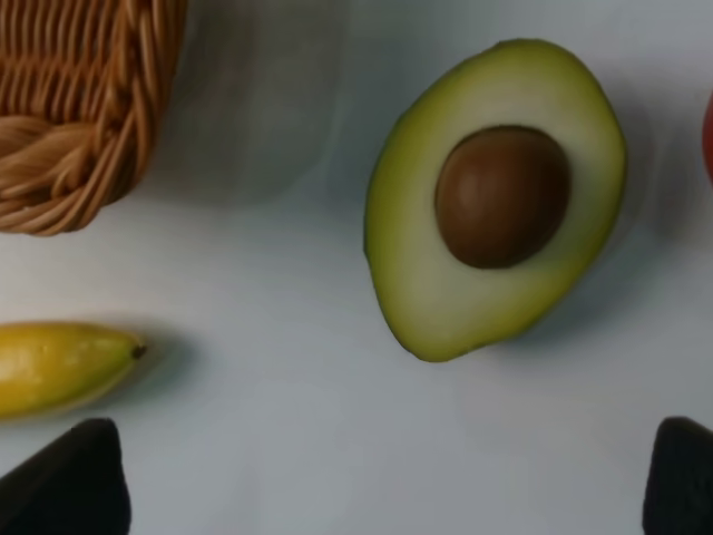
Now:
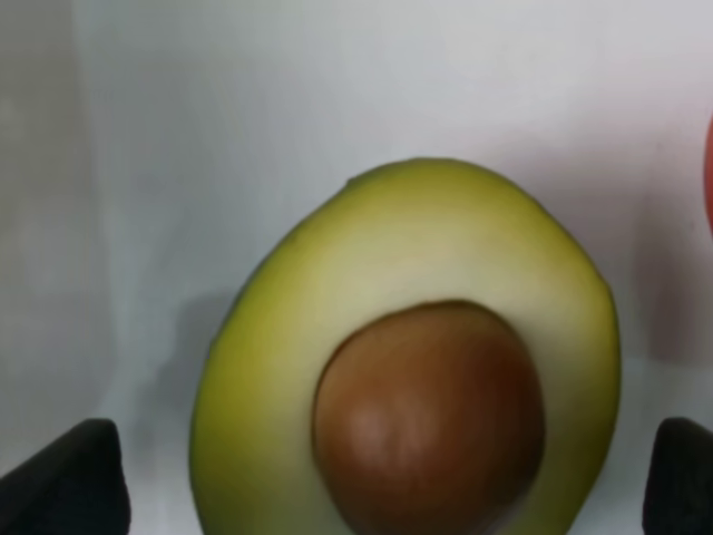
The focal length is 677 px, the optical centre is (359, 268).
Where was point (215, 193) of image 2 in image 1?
[401, 41]
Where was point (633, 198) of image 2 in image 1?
[668, 112]
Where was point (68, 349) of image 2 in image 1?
[285, 119]
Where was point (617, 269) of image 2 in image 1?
[645, 157]
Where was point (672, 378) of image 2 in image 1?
[661, 241]
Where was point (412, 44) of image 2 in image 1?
out of view
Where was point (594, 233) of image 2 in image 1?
[636, 129]
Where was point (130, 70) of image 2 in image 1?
out of view
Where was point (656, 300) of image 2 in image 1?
[665, 185]
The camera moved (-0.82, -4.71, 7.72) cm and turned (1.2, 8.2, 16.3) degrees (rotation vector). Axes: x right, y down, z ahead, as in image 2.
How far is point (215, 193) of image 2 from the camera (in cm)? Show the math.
Match in image 1: (401, 41)
Lens distortion: small
Corrected for the turn = (401, 41) rotated by (-1.2, -8.2, -16.3) degrees = (242, 66)
Shift in y = 66 - 193 = -127 px
Pixels from centre = 66 - 268 = -202 px
Depth = (focal length × move down - pixels from centre × move ahead) / shift = (677 × (-4.71) - (-202) × 7.72) / (-127) = (-3188.67 - (-1559.44)) / (-127) = -1629.23 / (-127) = 12.8 cm
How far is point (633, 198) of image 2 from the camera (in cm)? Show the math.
Match in image 1: (668, 112)
Lens distortion: small
Corrected for the turn = (668, 112) rotated by (-1.2, -8.2, -16.3) degrees = (507, 71)
Shift in y = 71 - 198 = -127 px
Pixels from centre = 71 - 268 = -197 px
Depth = (focal length × move down - pixels from centre × move ahead) / shift = (677 × (-4.71) - (-197) × 7.72) / (-127) = (-3188.67 - (-1520.84)) / (-127) = -1667.83 / (-127) = 13.1 cm
